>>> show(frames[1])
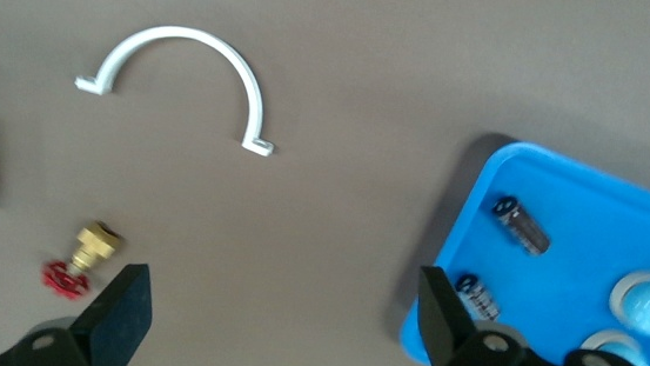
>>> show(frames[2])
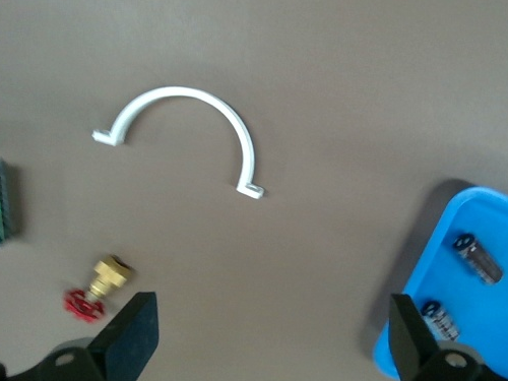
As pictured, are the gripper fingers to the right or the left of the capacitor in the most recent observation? Left.
